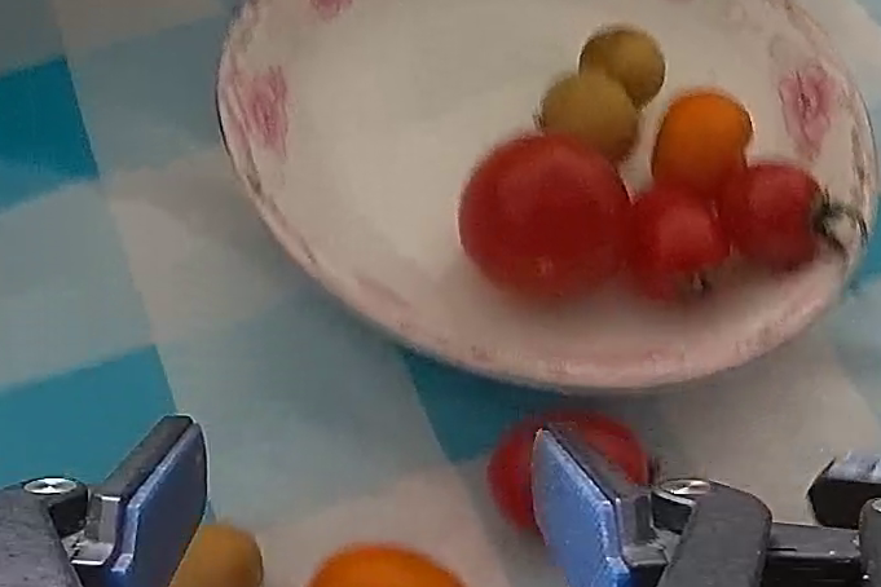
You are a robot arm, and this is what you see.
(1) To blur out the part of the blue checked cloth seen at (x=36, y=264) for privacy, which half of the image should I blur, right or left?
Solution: left
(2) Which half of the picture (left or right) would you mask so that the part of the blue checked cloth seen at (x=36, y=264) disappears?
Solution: left
